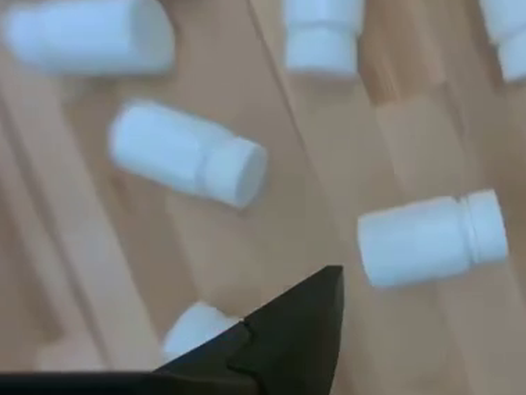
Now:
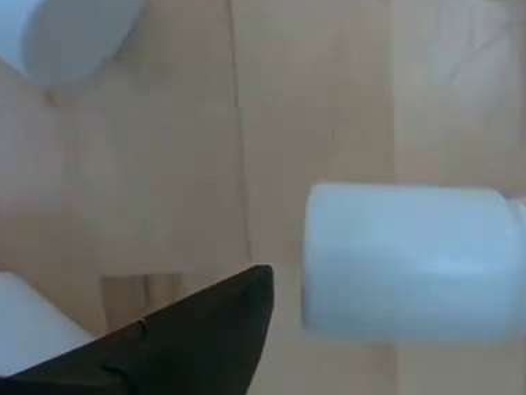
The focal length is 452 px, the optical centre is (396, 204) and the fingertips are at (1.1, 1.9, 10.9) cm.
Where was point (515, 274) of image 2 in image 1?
[461, 239]
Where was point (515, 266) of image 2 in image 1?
[460, 235]
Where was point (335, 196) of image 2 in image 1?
[370, 223]
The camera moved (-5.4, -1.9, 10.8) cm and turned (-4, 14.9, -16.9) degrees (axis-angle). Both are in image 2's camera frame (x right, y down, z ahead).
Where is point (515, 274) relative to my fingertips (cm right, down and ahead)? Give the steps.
Same point in image 1: (461, 239)
Lens distortion: small
Corrected for the turn = (461, 239) rotated by (4, -14.9, 16.9) degrees = (336, 208)
Parallax in x = 336 - 515 = -179 px
Pixels from centre = 336 - 396 = -60 px
Depth = (focal length · move right - pixels from centre · move ahead) / parallax = (452 · (-5.4) - (-60) · 10.8) / (-179) = (-2440.8 - (-648)) / (-179) = -1792.8 / (-179) = 10.0 cm
Right of the camera = (x - centre x) · depth / focal length = (515 - 396) · 10.0 / 452 = 2.6 cm
Down from the camera = (y - centre y) · depth / focal length = (274 - 204) · 10.0 / 452 = 1.5 cm
From the fingertips = (right, down, depth) - fingertips = (2.6, 1.5, 10.0) - (1.1, 1.9, 10.9) = (1.5, -0.4, -0.9) cm
Between the fingers? yes
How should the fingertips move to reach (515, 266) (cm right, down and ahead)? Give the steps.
Same point in image 1: (460, 235)
Lens distortion: small
Corrected for the turn = (460, 235) rotated by (4, -14.9, 16.9) degrees = (336, 204)
Parallax in x = 336 - 515 = -179 px
Pixels from centre = 336 - 396 = -60 px
Depth = (focal length · move right - pixels from centre · move ahead) / parallax = (452 · (-5.4) - (-60) · 10.8) / (-179) = (-2440.8 - (-648)) / (-179) = -1792.8 / (-179) = 10.0 cm
Right of the camera = (x - centre x) · depth / focal length = (515 - 396) · 10.0 / 452 = 2.6 cm
Down from the camera = (y - centre y) · depth / focal length = (266 - 204) · 10.0 / 452 = 1.4 cm
From the fingertips = (right, down, depth) - fingertips = (2.6, 1.4, 10.0) - (1.1, 1.9, 10.9) = (1.5, -0.5, -0.9) cm
Between the fingers? yes
